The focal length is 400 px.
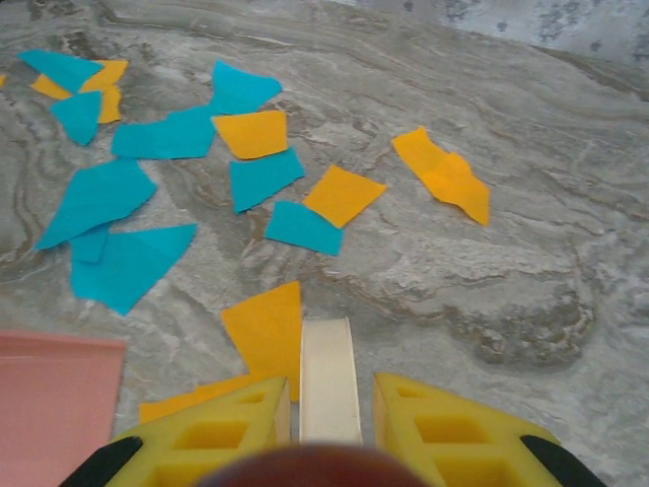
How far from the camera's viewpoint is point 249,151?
13.28 inches

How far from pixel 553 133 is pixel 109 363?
437 millimetres

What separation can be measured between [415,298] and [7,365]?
0.26 meters

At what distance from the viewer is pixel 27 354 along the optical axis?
0.23 meters

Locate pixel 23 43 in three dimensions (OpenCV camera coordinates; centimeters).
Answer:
(-29.3, -19.5, 38.2)

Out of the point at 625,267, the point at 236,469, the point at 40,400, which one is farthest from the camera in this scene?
the point at 625,267

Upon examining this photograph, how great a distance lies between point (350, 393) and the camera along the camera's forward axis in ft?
0.29

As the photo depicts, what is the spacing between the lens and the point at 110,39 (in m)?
0.40

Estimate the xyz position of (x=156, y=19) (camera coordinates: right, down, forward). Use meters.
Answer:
(-0.184, -0.244, 0.426)

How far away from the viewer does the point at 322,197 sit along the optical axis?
32.1 centimetres

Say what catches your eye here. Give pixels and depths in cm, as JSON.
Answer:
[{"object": "narrow white strip", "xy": [329, 391], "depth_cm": 8.9}, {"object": "paper scraps", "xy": [251, 133], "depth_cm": 34.9}]

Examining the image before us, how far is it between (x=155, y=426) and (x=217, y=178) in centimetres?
27.4

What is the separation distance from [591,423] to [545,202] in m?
0.18

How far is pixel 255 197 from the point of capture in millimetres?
311

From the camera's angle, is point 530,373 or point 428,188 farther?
point 428,188

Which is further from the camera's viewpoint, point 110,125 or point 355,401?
point 110,125

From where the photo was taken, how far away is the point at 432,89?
1.360ft

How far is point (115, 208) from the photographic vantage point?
0.948 feet
